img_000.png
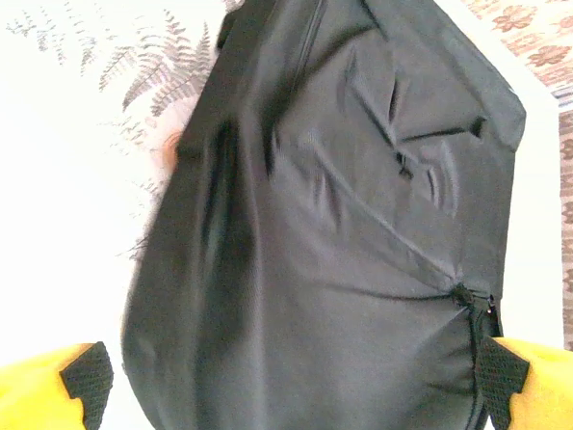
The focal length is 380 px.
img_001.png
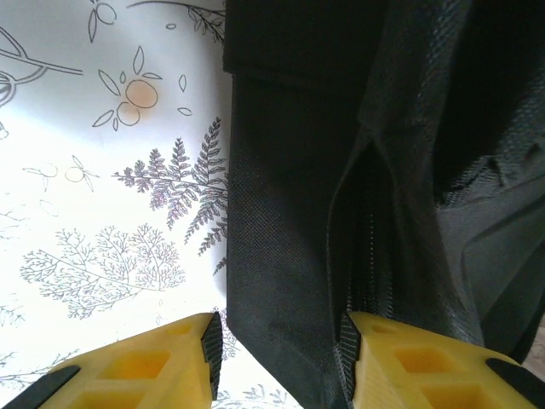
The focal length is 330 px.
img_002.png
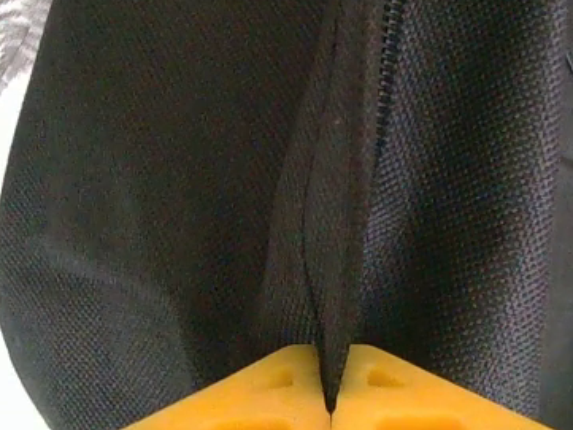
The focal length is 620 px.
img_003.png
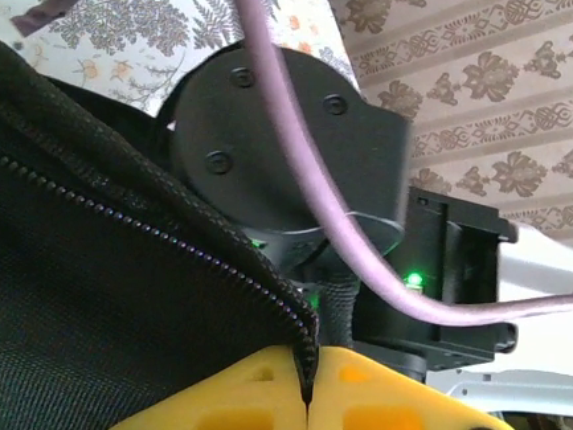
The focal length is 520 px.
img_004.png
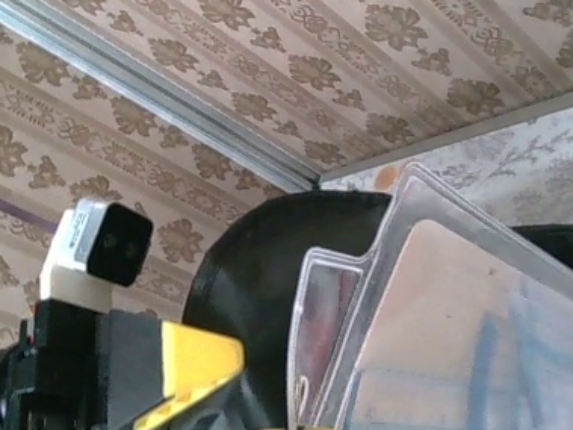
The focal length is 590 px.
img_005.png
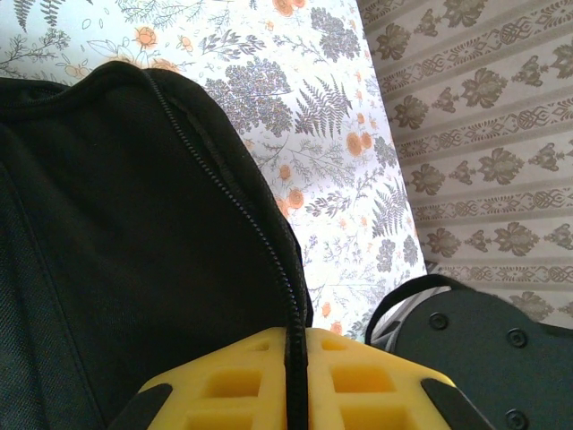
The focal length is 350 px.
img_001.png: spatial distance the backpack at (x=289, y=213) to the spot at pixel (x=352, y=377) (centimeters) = 5
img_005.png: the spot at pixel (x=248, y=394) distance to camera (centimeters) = 7
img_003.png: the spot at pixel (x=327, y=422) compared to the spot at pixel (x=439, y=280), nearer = spot at pixel (x=327, y=422)
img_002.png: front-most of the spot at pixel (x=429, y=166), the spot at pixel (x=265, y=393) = spot at pixel (x=265, y=393)
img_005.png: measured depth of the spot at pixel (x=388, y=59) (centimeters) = 70
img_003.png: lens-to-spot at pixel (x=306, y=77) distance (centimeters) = 15
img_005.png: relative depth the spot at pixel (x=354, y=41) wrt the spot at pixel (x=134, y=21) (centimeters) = 28
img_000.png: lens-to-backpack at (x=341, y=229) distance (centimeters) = 33
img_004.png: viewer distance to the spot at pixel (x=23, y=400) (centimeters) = 26
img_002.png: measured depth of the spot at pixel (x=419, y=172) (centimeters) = 10
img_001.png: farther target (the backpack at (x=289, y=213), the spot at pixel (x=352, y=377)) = backpack at (x=289, y=213)
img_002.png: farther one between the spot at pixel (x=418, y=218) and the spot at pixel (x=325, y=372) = spot at pixel (x=418, y=218)
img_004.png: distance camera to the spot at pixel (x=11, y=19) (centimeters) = 76
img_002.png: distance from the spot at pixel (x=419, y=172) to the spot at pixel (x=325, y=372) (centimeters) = 4
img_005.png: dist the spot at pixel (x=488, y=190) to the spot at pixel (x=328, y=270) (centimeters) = 37
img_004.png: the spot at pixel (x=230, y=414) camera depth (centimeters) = 28
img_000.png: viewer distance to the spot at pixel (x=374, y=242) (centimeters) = 35
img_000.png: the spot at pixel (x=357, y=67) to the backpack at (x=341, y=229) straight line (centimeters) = 15
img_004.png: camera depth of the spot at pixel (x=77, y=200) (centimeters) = 79
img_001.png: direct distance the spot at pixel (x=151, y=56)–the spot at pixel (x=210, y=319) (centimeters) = 11
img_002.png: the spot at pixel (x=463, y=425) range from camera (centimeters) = 7
